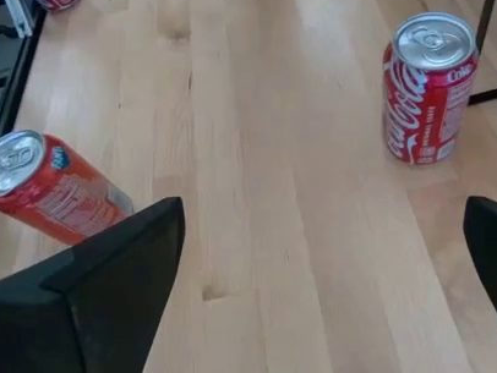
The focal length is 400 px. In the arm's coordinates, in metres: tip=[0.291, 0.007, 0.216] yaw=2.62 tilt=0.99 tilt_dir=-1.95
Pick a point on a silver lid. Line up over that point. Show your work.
Silver lid: pixel (11, 159)
Going straight down, the gripper lands at: (371, 354)
Error right in the picture: about -0.237 m
Error up in the picture: about 0.115 m
Picture right, in the arm's axes = (cos(yaw), sin(yaw)) = (cos(2.62), sin(2.62)) = (-0.867, 0.498)
Picture up, in the arm's axes = (-sin(yaw), cos(yaw)) = (-0.498, -0.867)
Move = error right * picture right + error up * picture up = -0.237 * (-0.867, 0.498) + 0.115 * (-0.498, -0.867) = (0.148, -0.218) m
Target = tip + move = (0.291, 0.007) + (0.148, -0.218) = (0.439, -0.211) m
Distance to move = sqrt(0.148^2 + (-0.218)^2) = 0.263 m
Already lined up (within 0.02 m)? 0.263 >= 0.02, so no
